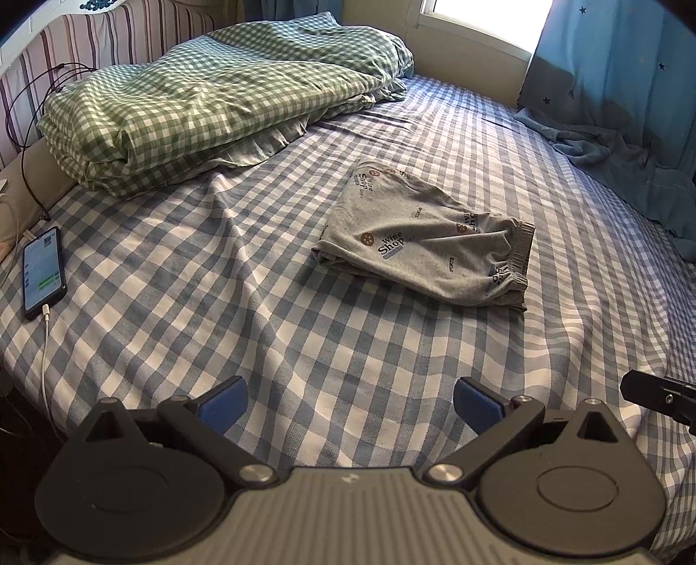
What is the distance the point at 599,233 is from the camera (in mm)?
565

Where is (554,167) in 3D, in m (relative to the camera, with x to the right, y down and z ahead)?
(0.592, -0.394, 0.746)

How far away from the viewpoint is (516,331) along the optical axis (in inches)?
14.15

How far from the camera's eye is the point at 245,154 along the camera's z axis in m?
0.487

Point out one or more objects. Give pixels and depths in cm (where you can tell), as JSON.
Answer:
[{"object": "phone", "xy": [42, 272]}, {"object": "blue checked bed sheet", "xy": [269, 304], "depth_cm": 33.1}, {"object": "green checked duvet", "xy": [208, 109], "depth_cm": 40.3}]

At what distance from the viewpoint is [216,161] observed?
0.438 meters

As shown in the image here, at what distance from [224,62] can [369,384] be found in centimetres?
72.9

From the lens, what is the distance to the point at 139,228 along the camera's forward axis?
14.50 inches

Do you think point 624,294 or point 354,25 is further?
point 354,25

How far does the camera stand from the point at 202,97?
0.410 metres

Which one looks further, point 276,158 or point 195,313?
point 276,158

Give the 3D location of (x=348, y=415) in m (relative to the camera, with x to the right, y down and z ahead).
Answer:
(-0.003, 0.099, 0.271)

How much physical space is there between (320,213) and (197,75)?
0.431 meters

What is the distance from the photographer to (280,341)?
11.72 inches

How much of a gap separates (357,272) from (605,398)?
371mm

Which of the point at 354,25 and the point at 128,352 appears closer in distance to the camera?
the point at 128,352

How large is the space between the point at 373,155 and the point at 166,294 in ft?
1.449

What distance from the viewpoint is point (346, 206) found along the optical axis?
38.8 centimetres
